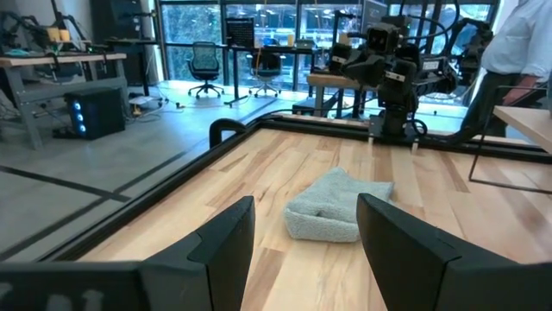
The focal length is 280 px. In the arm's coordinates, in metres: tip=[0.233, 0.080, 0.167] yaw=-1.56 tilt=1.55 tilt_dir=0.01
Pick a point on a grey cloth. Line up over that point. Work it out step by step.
Grey cloth: at (321, 211)
Going straight down, the gripper lands: below the image
Gap right in the image: about 0.049 m
Gap up in the image: about 0.225 m
Image right, in the arm's axes = (cos(yaw), sin(yaw)) = (cos(-1.56), sin(-1.56)) = (0.011, -1.000)
Image up, in the arm's axes = (-sin(yaw), cos(yaw)) = (1.000, 0.011)
Move = gap right * image right + gap up * image up = 0.049 * (0.011, -1.000) + 0.225 * (1.000, 0.011) = (0.226, -0.047) m
Target = tip + move = (0.233, 0.080) + (0.226, -0.047) = (0.459, 0.033) m
Distance to move = sqrt(0.226^2 + (-0.047)^2) = 0.231 m
Lined up to begin with (within 0.02 m)? 0.231 >= 0.02, so no
